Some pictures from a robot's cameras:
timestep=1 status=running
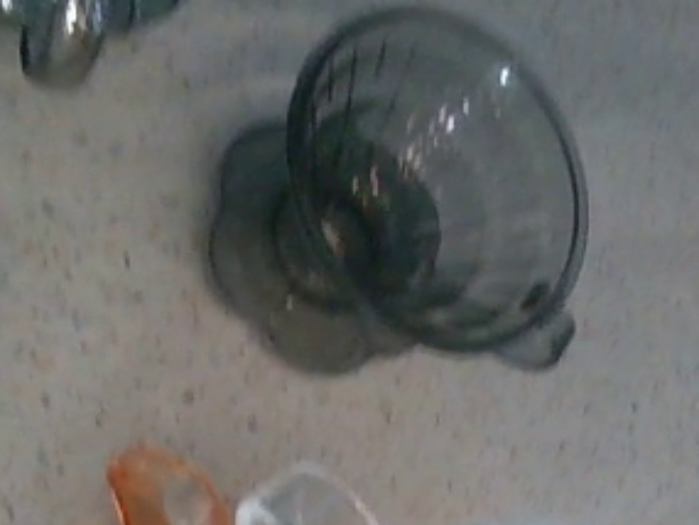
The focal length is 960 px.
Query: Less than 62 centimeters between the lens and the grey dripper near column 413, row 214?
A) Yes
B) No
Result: A)
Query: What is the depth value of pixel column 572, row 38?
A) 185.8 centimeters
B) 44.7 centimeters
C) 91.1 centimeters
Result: B)
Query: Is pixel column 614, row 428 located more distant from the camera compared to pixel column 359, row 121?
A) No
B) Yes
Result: B)
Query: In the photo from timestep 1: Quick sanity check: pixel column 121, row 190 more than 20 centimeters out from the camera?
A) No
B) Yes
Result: B)
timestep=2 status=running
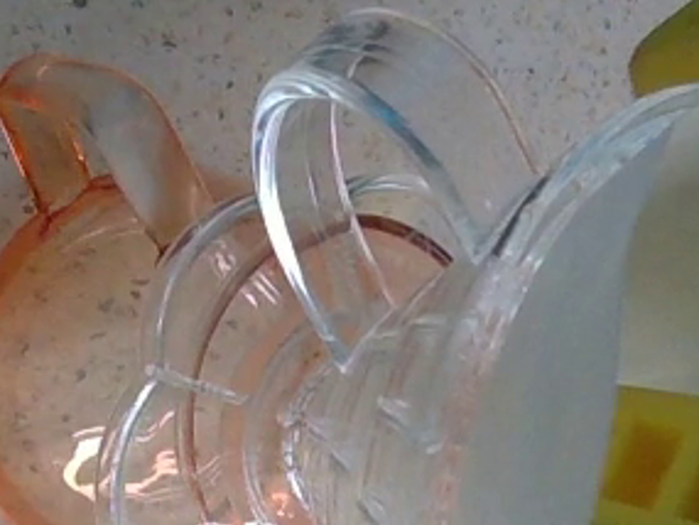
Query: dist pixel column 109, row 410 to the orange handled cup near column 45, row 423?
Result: 1.7 centimeters.
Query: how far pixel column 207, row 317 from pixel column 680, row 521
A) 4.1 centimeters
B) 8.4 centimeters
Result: B)
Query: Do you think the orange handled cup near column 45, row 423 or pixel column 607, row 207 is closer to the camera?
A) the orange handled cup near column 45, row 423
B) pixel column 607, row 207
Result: B)
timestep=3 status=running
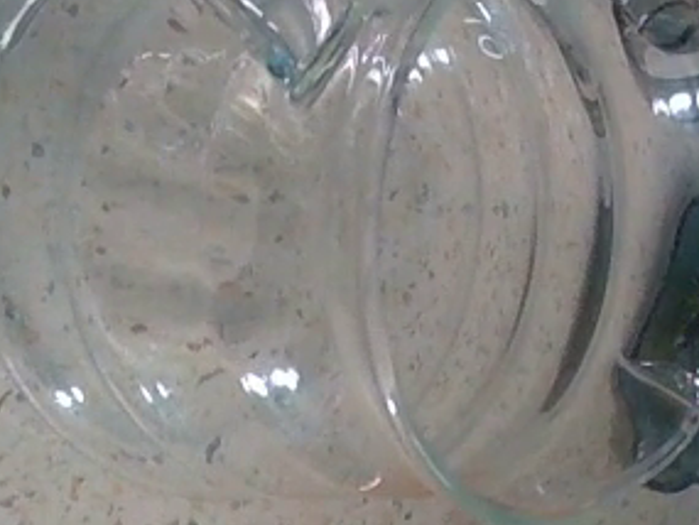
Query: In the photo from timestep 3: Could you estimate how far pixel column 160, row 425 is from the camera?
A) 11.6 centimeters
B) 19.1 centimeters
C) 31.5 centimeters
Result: B)
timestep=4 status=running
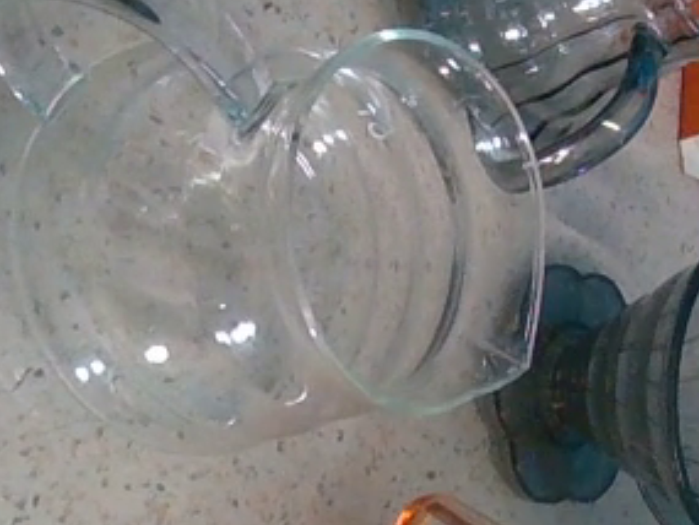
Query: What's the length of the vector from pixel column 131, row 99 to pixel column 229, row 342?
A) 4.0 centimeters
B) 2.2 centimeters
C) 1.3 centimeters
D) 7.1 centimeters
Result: D)
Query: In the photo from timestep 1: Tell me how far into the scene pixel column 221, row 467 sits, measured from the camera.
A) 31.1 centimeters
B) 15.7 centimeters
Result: A)
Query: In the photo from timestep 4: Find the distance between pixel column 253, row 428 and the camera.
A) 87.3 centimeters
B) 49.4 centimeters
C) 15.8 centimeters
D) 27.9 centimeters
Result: D)
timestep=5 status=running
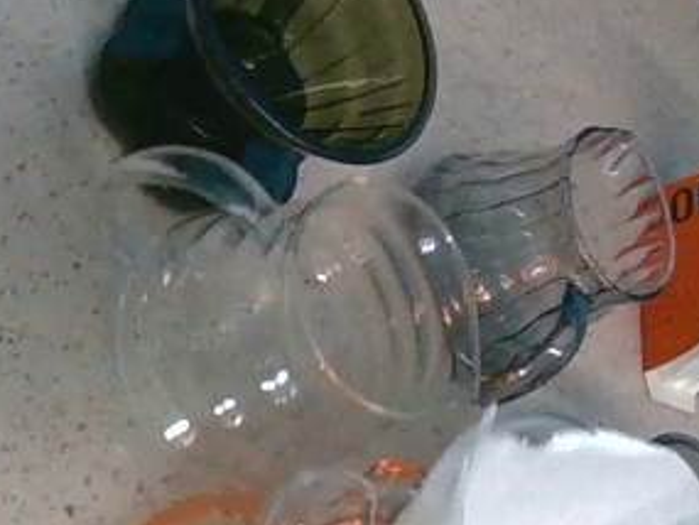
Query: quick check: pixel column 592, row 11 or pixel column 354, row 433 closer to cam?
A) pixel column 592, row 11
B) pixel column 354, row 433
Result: B)
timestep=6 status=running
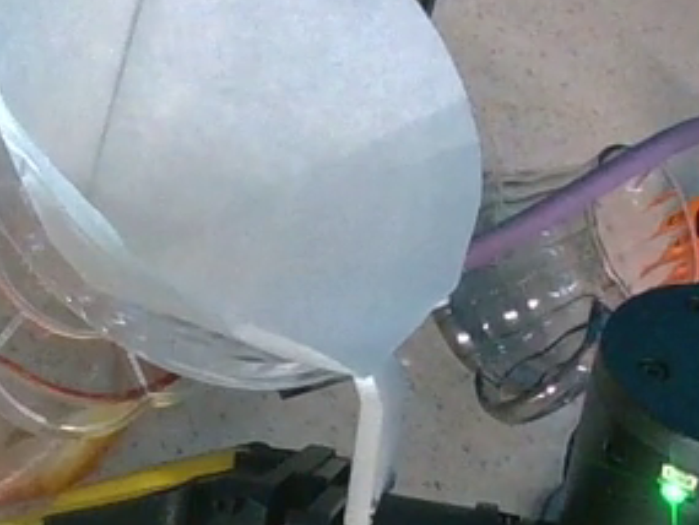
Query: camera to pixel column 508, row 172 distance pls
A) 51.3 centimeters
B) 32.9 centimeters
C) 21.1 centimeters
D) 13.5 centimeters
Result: A)
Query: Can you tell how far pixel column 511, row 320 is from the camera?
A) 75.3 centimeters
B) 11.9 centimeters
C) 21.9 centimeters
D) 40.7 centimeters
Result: D)
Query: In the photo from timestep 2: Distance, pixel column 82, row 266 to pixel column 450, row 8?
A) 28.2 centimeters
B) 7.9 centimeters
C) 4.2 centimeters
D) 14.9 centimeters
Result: D)
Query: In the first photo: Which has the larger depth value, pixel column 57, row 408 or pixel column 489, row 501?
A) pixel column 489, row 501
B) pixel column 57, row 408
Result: A)
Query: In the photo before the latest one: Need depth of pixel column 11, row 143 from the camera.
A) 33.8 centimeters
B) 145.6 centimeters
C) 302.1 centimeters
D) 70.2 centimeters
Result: A)
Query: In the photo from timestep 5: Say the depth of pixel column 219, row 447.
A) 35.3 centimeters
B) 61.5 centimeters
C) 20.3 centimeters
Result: A)
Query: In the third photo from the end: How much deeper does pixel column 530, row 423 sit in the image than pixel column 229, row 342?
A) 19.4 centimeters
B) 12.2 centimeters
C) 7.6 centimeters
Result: C)
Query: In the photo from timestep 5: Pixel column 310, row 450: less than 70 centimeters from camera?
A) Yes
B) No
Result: A)
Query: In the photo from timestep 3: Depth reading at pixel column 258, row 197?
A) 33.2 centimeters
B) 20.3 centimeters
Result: B)
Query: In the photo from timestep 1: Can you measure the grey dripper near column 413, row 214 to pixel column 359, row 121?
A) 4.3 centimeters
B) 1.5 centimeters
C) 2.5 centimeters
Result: A)
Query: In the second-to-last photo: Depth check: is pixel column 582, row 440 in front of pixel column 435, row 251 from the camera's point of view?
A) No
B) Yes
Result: B)
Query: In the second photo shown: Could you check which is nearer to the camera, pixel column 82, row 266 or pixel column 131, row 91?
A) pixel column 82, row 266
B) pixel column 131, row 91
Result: B)
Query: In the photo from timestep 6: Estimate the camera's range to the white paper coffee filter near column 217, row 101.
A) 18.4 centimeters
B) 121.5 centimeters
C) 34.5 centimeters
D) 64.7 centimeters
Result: A)
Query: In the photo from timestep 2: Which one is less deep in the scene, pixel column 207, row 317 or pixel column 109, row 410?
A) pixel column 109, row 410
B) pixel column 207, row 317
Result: B)
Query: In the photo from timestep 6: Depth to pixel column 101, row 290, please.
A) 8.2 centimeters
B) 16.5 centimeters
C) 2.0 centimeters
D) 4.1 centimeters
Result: B)
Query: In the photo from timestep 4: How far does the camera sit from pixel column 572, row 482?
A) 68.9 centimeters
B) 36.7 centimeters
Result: B)
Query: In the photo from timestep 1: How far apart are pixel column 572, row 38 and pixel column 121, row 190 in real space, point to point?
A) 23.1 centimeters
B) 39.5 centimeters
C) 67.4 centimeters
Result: A)
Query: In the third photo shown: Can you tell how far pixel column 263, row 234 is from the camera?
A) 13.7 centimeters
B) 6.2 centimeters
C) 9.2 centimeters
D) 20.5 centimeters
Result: D)
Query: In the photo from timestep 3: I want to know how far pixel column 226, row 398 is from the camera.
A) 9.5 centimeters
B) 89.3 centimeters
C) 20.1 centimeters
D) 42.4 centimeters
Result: C)
